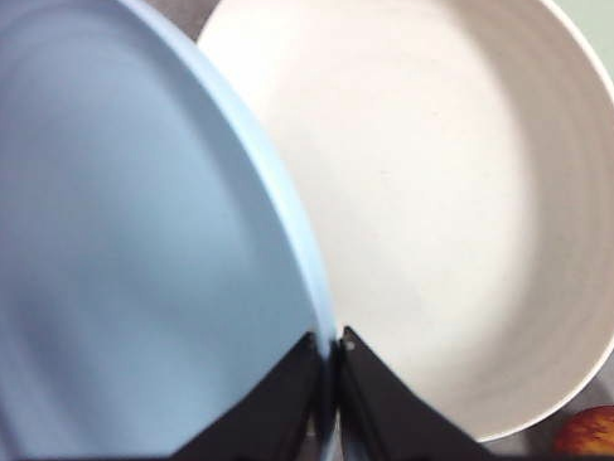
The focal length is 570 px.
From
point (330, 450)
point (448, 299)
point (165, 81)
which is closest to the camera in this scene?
point (330, 450)

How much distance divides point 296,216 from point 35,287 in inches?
4.47

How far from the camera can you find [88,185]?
0.572ft

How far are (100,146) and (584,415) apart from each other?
0.931 ft

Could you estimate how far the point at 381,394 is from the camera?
0.096m

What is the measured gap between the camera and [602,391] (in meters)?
0.350

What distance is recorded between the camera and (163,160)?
0.520ft

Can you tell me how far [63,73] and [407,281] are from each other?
0.154 metres

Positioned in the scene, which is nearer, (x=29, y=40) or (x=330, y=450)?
(x=330, y=450)

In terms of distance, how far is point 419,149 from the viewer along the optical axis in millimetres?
231

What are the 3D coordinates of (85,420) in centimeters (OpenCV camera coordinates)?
(-7.5, 6.4, 19.8)

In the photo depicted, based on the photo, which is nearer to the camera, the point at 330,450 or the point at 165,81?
the point at 330,450

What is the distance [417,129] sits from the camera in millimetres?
230

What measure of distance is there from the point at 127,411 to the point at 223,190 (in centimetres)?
8.5

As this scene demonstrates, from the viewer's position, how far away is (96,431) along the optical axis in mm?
195

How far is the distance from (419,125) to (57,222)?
0.137 metres

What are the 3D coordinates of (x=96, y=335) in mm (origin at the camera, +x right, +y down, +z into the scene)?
(-68, 34, 189)

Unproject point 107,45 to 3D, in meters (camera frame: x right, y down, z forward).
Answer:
(-0.053, -0.049, 0.155)

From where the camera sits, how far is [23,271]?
19.9 cm

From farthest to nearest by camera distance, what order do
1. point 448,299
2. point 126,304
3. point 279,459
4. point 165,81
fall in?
point 448,299 > point 126,304 > point 165,81 > point 279,459

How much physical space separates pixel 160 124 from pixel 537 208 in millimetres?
135

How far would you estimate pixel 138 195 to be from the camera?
0.166 m

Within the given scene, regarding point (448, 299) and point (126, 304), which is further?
point (448, 299)
